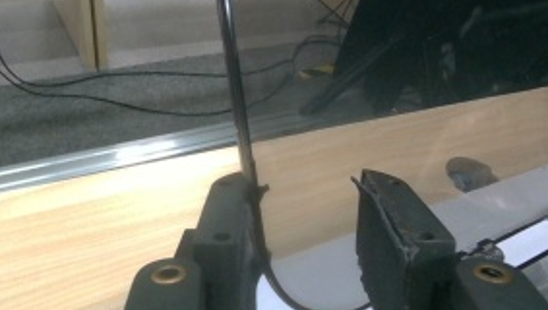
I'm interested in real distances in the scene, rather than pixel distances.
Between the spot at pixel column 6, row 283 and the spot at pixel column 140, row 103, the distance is 1.16 metres.
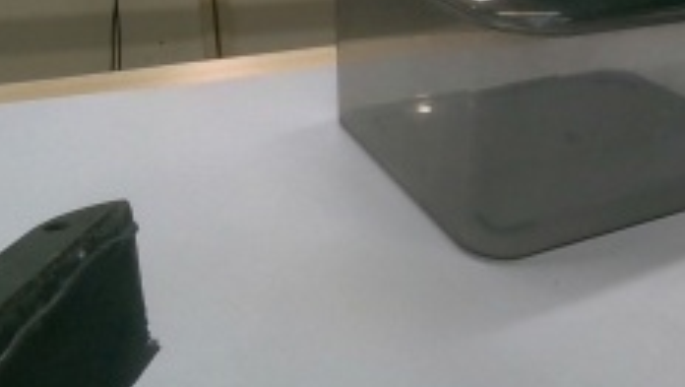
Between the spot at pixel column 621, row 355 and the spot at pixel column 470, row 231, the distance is 0.07 metres.
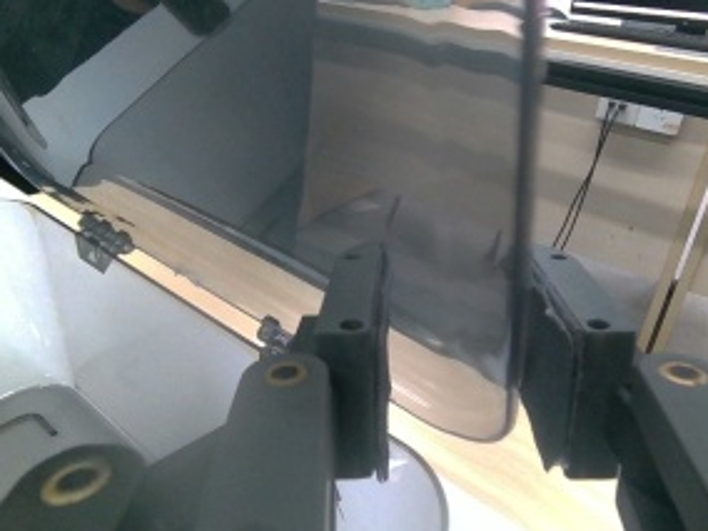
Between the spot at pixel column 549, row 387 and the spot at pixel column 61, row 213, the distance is 0.21 metres.
